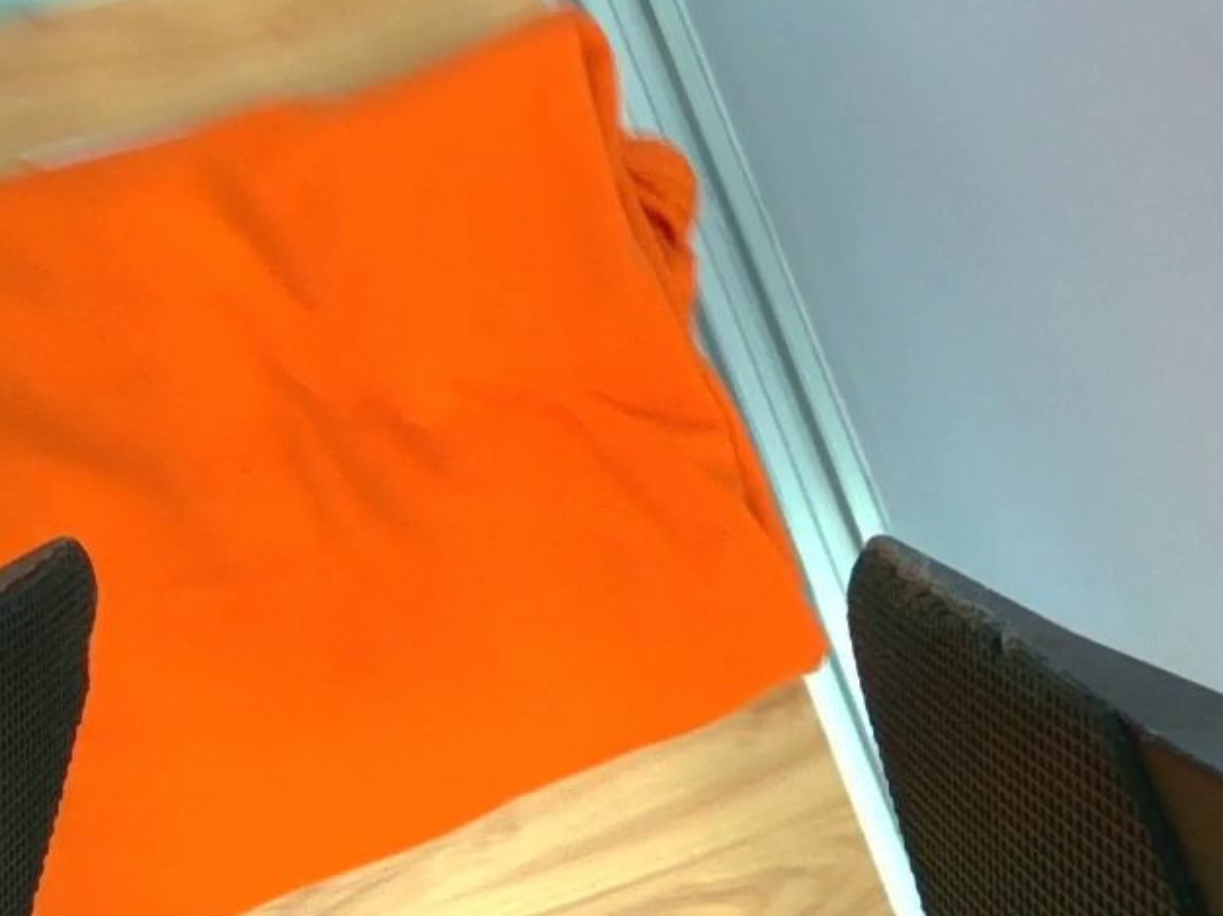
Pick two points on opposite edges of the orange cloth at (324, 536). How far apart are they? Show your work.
Physical size ≈ 20.8 cm
Edge pixels: (191, 136), (425, 838)
Size in the image = √((425 - 191)² + (838 - 136)²) = 740 px
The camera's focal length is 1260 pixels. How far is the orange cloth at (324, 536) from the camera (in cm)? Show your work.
Depth = focal length · physical size / size in the image = 1260 · 20.8 / 740 = 35.4 cm
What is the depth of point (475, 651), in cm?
35.8
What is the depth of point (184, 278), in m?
0.354
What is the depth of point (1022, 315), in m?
0.345
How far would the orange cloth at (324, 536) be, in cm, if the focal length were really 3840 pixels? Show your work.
Depth = focal length · physical size / size in the image = 3840 · 20.8 / 740 = 107.9 cm
